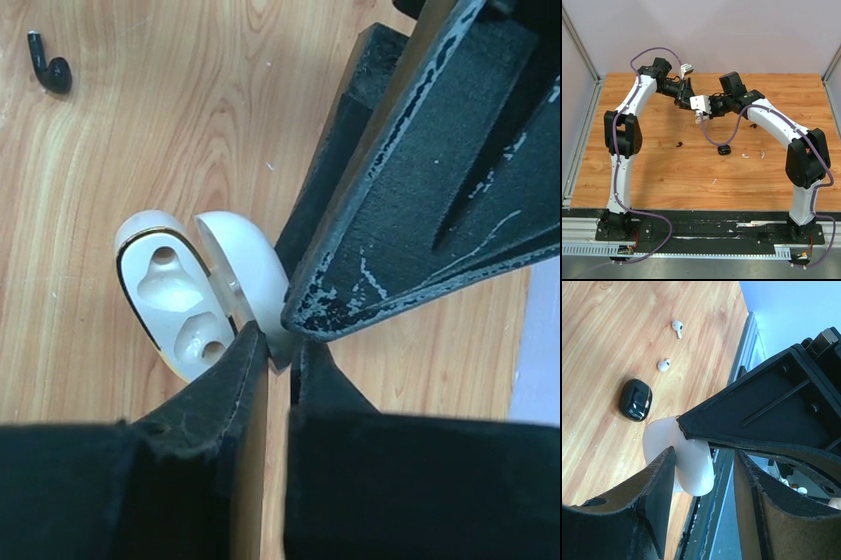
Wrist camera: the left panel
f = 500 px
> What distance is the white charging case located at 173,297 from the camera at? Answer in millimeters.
That's 138 millimeters.
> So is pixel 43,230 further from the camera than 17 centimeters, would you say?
yes
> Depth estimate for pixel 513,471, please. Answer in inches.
1.3 inches, roughly.
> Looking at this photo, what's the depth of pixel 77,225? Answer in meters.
About 0.270 meters.
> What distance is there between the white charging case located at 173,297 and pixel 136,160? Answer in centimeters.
Straight line: 16.9 centimeters.
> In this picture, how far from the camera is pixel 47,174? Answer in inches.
It's about 10.3 inches away.
